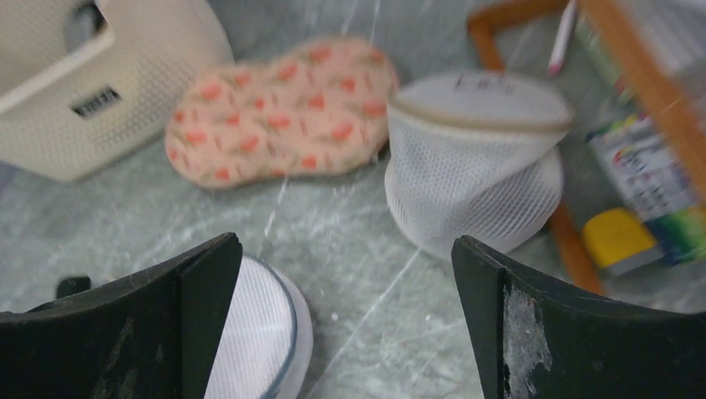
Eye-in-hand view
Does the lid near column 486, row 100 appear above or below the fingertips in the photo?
Above.
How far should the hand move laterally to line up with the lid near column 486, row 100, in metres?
0.113 metres right.
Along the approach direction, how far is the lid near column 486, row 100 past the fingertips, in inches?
Around 7.1 inches.
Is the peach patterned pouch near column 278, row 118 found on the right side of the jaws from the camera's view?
No.
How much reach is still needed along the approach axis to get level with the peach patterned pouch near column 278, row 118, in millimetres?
Around 277 millimetres.
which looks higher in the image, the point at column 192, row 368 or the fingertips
The fingertips.
